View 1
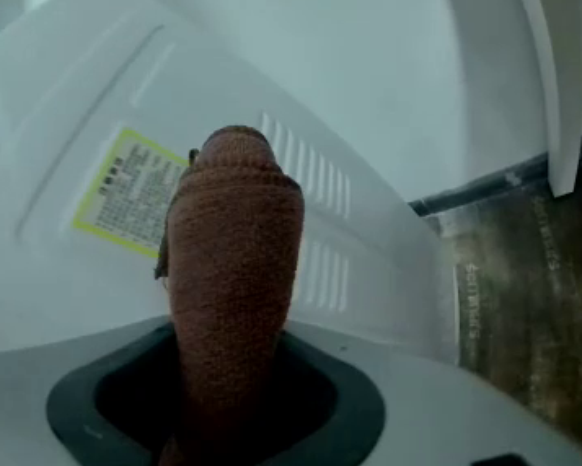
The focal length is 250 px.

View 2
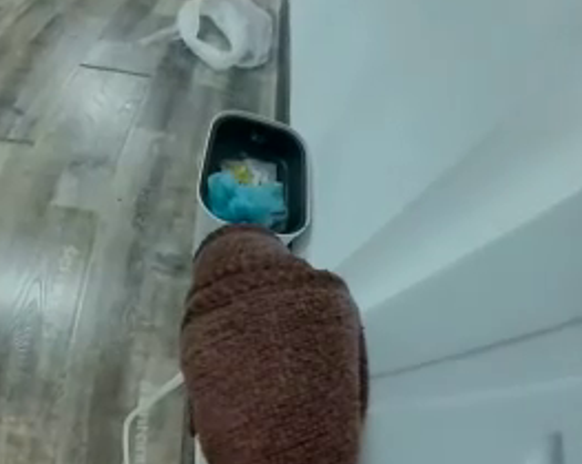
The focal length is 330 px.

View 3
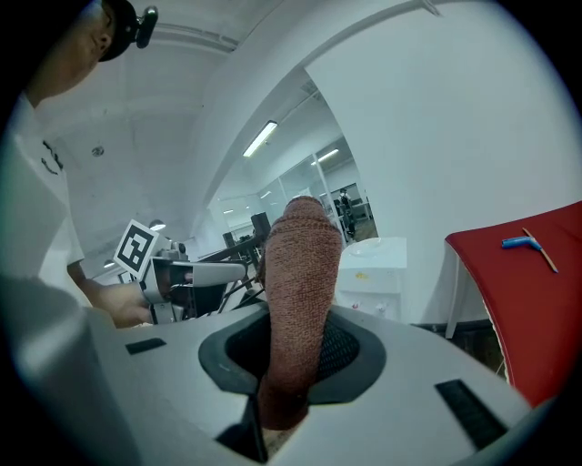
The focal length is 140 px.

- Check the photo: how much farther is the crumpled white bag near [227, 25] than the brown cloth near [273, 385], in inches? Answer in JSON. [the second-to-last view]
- {"result_in": 37.3}
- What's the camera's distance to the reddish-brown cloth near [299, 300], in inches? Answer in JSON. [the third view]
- {"result_in": 2.7}
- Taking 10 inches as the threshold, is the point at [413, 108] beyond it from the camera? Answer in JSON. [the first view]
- {"result": true}
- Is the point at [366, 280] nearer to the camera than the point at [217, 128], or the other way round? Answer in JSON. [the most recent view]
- {"result": "point at [366, 280]"}
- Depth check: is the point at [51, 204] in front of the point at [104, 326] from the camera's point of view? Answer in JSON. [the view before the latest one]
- {"result": false}
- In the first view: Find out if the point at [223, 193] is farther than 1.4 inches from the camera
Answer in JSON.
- {"result": true}
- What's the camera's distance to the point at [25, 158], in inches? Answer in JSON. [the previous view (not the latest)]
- {"result_in": 23.7}
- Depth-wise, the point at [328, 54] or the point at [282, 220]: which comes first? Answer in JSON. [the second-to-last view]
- {"result": "point at [282, 220]"}
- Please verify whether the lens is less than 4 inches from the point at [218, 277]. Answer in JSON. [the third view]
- {"result": false}
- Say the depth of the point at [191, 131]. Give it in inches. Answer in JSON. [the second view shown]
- {"result_in": 31.3}
